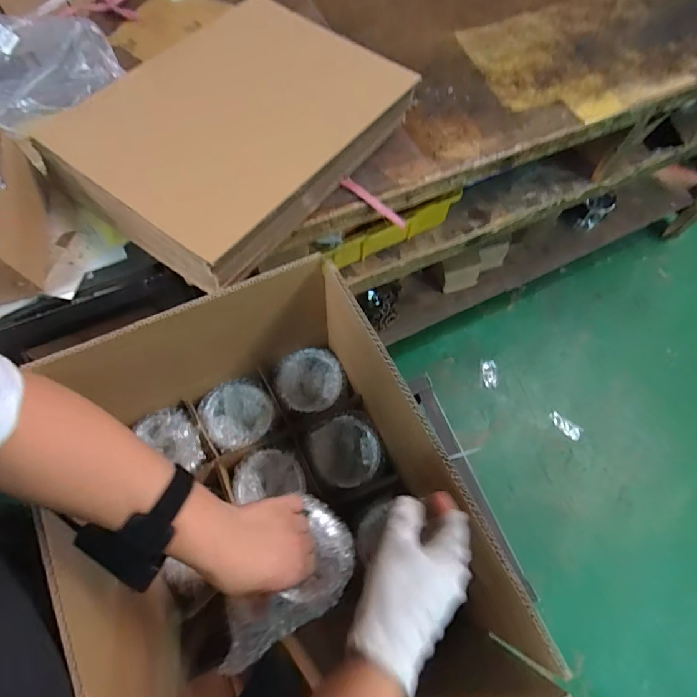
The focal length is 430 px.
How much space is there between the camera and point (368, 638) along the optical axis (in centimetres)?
29.2

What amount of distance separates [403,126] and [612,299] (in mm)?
1165

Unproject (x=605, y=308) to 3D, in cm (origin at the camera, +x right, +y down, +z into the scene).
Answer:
(88.0, -13.5, 146.1)

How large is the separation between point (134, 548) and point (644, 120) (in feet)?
3.42

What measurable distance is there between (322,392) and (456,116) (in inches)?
19.92

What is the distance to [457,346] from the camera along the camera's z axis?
1.38m

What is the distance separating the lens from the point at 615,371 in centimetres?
137.5

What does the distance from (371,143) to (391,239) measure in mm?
201

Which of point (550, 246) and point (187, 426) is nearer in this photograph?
point (187, 426)

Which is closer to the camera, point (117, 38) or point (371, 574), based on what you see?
point (371, 574)

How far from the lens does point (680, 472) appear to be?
122.2 cm

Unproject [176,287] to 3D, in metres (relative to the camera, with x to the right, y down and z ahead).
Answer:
(-0.239, -0.085, 0.593)

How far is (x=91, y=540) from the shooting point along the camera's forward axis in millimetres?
344

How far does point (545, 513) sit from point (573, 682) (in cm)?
40.1

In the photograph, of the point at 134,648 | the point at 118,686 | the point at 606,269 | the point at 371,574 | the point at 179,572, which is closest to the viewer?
the point at 371,574

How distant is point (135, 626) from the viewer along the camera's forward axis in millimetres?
430

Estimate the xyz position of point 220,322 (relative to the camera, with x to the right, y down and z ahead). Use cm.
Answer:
(-15.4, -3.1, 51.3)

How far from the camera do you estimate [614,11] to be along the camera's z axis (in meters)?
0.81

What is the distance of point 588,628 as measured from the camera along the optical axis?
1.13 meters

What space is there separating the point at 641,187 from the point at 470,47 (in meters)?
0.97

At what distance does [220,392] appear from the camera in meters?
0.64

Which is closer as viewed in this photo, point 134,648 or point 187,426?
point 134,648

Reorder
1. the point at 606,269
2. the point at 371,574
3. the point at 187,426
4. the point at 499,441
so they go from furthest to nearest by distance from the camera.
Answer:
the point at 606,269 > the point at 499,441 > the point at 187,426 > the point at 371,574
